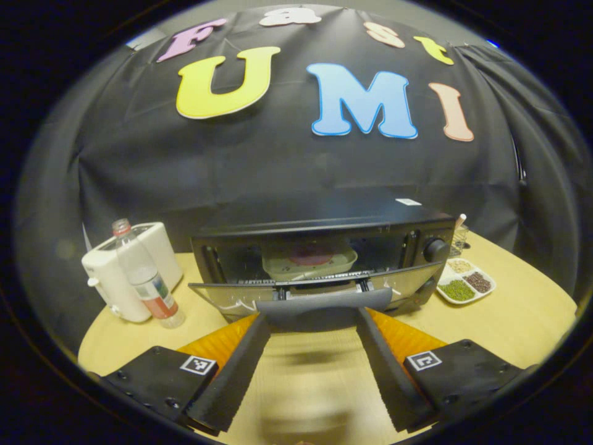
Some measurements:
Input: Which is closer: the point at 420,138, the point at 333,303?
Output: the point at 333,303
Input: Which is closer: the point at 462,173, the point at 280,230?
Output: the point at 280,230
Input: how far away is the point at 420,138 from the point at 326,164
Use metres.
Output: 0.37 m
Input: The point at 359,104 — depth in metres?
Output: 0.50 m
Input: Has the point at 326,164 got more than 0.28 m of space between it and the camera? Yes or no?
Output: yes
